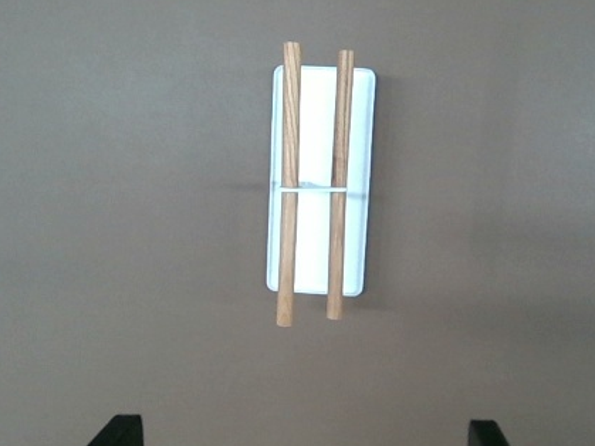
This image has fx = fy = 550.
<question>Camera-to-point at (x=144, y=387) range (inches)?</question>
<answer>25.4 inches</answer>
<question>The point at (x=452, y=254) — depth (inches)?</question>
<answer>23.1 inches</answer>
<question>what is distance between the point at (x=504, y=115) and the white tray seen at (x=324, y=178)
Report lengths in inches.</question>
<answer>7.9 inches</answer>
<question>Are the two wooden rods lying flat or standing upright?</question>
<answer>The two wooden rods are lying flat.</answer>
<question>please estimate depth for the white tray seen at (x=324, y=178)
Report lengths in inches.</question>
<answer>21.6 inches</answer>
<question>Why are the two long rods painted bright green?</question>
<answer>The rods aren't green; they are a brown wood colour.</answer>
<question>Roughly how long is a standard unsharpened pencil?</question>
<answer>A standard unsharpened pencil is about 19 centimetres long.</answer>
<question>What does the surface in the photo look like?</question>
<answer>It is a plain, smooth, greyish-brown surface.</answer>
